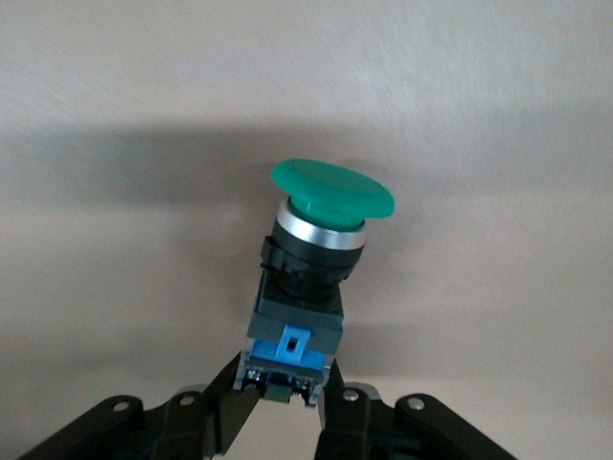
farther one between the point at (433, 413) and the point at (463, 376): The point at (463, 376)
farther one between the button at (316, 269) and the point at (81, 14): The point at (81, 14)
farther one between the point at (458, 16) and the point at (594, 334): The point at (594, 334)
est. distance the button at (316, 269) to the point at (463, 376): 4.4 in
